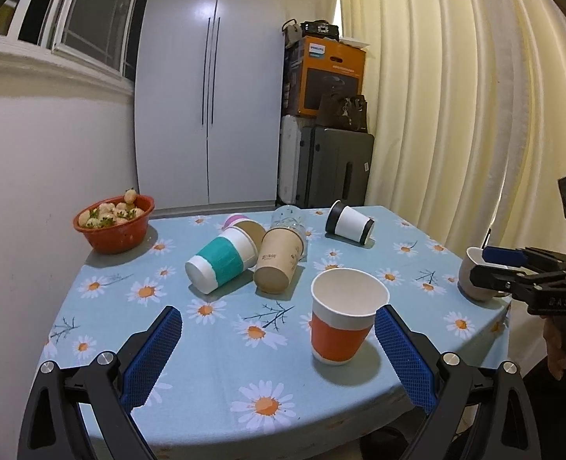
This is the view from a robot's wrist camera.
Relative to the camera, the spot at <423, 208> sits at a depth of 1.045 meters.
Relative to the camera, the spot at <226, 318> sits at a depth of 0.289 meters.
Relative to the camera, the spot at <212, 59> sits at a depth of 1.245 meters.
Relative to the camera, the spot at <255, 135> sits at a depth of 1.575 meters.
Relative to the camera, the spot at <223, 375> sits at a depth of 0.212 meters.
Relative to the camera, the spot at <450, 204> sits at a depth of 0.891 meters.
